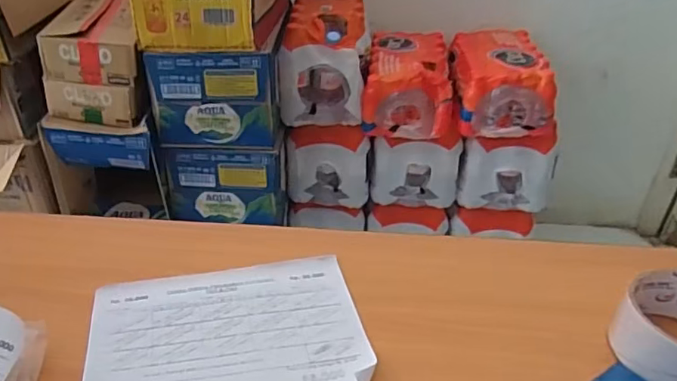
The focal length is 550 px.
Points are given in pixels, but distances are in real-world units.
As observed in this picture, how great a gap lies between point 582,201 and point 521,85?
0.676 m

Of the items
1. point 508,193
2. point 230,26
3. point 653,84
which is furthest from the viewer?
point 653,84

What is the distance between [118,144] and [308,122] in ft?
1.497

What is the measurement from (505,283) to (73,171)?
1153mm

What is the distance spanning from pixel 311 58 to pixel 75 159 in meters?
0.615

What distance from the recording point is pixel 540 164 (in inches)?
54.70

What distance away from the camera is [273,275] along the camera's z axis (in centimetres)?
48.4

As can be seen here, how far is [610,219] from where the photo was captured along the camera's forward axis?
1.792 meters

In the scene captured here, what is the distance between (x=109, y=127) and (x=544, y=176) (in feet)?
3.414

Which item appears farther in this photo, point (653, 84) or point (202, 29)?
point (653, 84)

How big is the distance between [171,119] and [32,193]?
44.7 centimetres

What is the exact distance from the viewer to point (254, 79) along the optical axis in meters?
1.159

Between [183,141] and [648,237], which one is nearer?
[183,141]

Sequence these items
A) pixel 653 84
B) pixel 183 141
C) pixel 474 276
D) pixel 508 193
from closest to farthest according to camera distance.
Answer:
pixel 474 276, pixel 183 141, pixel 508 193, pixel 653 84

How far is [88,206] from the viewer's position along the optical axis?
54.28 inches

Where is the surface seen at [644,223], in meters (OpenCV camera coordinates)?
(0.861, 0.094, 1.754)

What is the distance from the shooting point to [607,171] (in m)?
1.728

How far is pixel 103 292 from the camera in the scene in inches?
17.87

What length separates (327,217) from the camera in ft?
4.799

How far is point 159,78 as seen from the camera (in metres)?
1.169

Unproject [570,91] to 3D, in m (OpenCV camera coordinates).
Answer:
(0.634, -0.281, 1.678)

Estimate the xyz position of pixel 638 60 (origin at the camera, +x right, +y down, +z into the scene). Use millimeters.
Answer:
(773, -343, 1602)

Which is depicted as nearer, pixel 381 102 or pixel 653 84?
pixel 381 102
